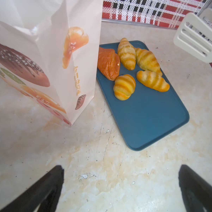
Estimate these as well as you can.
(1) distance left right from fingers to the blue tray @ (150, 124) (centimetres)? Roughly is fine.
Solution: right by 10
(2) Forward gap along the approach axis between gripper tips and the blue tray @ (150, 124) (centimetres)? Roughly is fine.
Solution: 25
